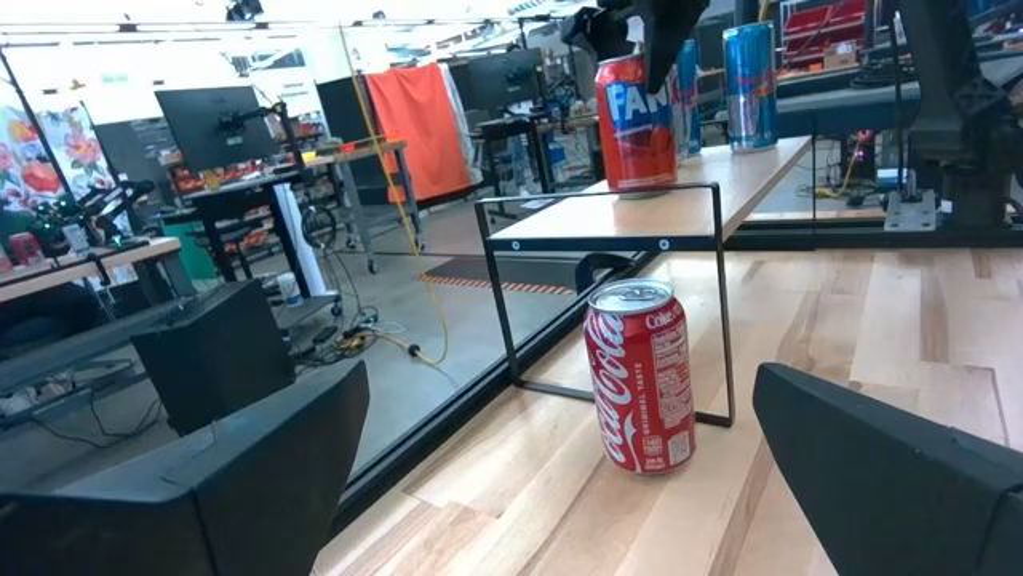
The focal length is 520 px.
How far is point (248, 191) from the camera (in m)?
3.306
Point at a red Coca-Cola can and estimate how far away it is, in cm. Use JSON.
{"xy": [636, 338], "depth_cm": 30.9}
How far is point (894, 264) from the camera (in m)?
0.572
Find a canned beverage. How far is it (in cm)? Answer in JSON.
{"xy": [752, 95], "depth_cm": 57.4}
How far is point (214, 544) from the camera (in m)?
0.060
